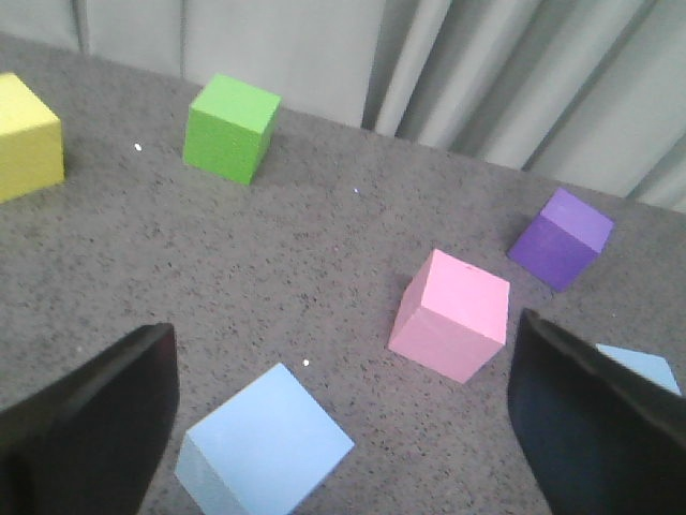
The yellow cube at pixel (32, 161), as compared with the purple cube at pixel (568, 235), is found further to the left in the image.
In image terms, the vertical direction the purple cube at pixel (568, 235) must move to reach the green cube at pixel (232, 115) is up.
From the pink cube at pixel (451, 321), the spot where the green cube at pixel (232, 115) is lies, in the camera's frame, 16.2 cm left, 15.3 cm up and 7.4 cm forward.
Along the image's vertical axis, the yellow cube at pixel (32, 161) is displaced from the pink cube at pixel (451, 321) in this direction: up.
